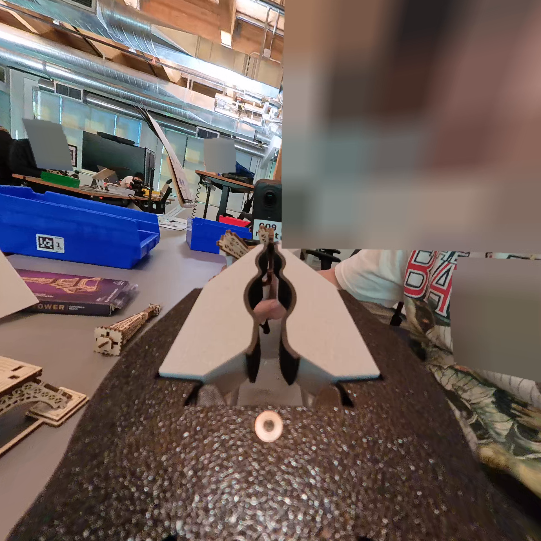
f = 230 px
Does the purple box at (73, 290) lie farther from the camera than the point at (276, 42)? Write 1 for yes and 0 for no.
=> 0
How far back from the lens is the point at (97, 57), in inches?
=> 174.0in.
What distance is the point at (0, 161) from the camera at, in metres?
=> 2.514m.
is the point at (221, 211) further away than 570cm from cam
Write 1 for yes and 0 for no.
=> 0
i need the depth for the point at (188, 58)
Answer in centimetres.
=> 301.0cm.
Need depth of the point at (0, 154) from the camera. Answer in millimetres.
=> 2544mm.
